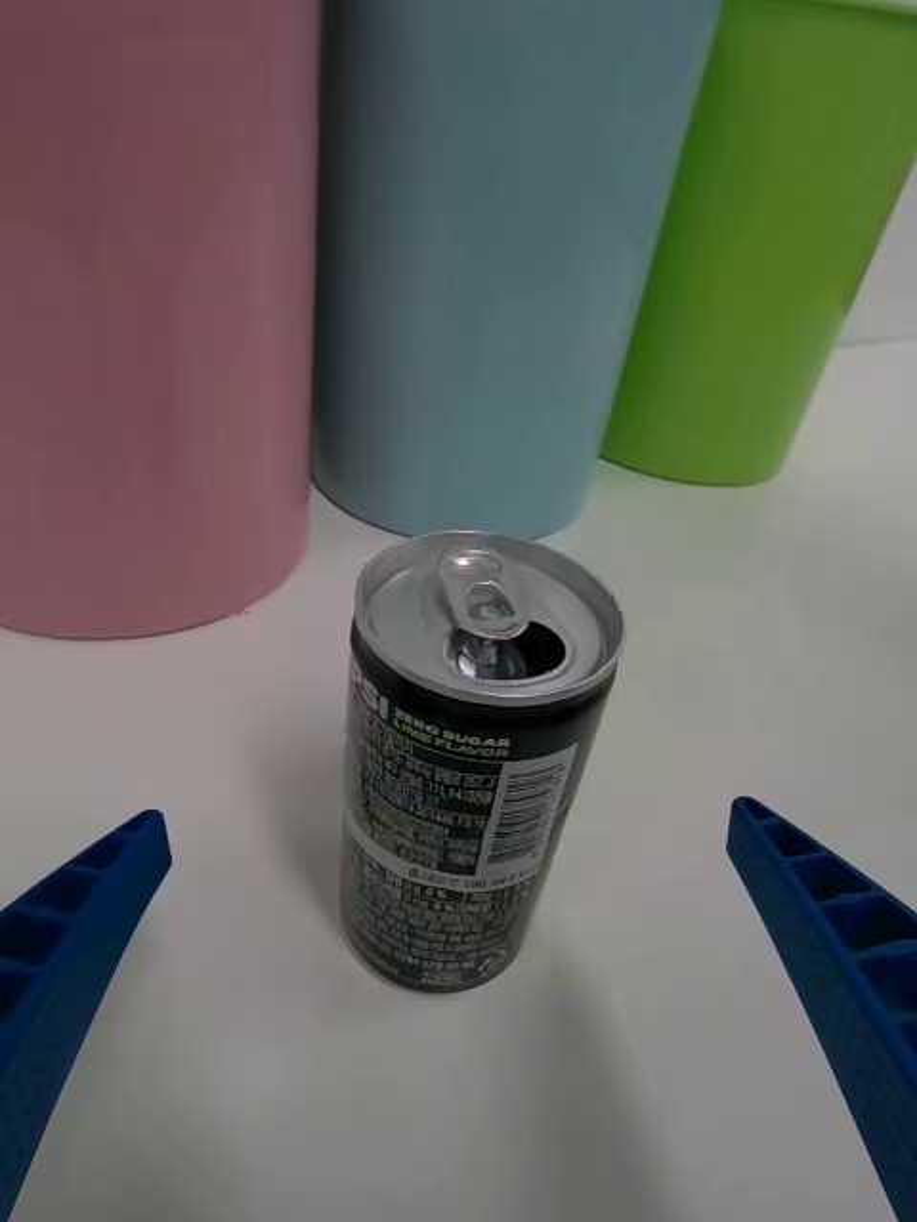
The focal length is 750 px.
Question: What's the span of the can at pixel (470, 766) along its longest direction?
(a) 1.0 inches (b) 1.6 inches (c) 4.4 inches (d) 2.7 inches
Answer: c

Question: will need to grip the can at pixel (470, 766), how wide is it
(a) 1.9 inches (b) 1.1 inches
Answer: a

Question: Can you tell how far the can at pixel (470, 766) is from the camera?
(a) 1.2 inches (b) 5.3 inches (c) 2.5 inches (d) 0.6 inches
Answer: b

